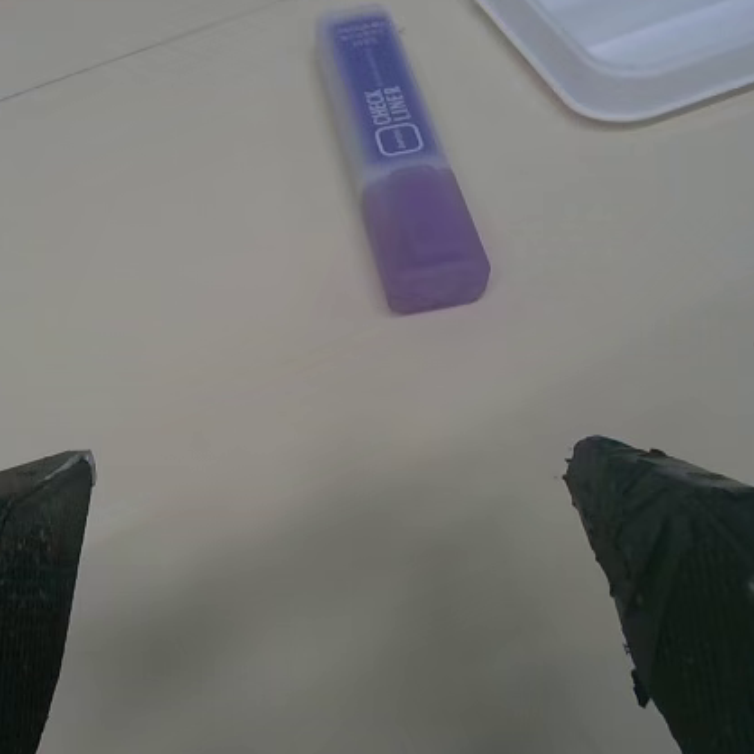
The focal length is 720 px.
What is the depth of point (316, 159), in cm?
21.8
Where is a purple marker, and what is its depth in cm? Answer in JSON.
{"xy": [399, 163], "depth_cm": 18.9}
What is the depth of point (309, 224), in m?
0.206
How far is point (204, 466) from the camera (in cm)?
16.6
